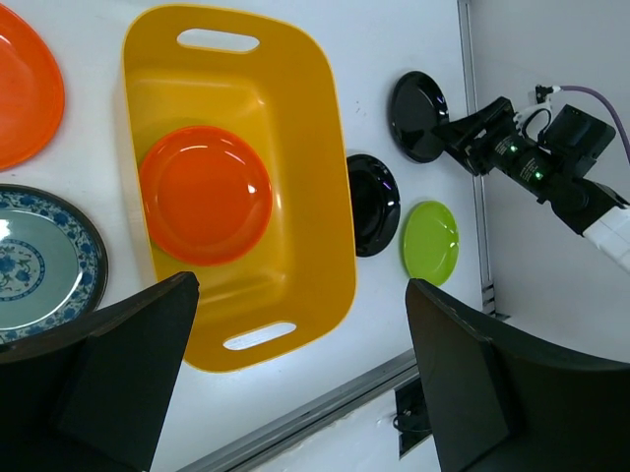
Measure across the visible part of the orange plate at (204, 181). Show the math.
Actual span ≈ 14.7 cm
Edges: (195, 125), (218, 262)
Span in pixels = √((218 − 195)² + (262 − 125)²) = 139 px
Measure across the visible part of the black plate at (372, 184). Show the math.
Actual span ≈ 14.2 cm
Edges: (371, 156), (380, 251)
Span in pixels = √((380 − 371)² + (251 − 156)²) = 95 px
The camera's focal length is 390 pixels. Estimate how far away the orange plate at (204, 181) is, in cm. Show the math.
Distance from the camera = focal length × actual span ÷ span in pixels = 390 × 14.7 ÷ 139 = 41.2 cm
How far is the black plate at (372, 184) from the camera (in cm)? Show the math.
Distance from the camera = focal length × actual span ÷ span in pixels = 390 × 14.2 ÷ 95 = 58.3 cm
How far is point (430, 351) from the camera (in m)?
0.12
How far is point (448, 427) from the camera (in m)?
0.10
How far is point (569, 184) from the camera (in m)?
0.49
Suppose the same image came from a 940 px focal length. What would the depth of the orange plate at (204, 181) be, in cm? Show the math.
Distance from the camera = focal length × actual span ÷ span in pixels = 940 × 14.7 ÷ 139 = 99.4 cm
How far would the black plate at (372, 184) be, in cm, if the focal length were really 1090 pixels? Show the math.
Distance from the camera = focal length × actual span ÷ span in pixels = 1090 × 14.2 ÷ 95 = 162.9 cm
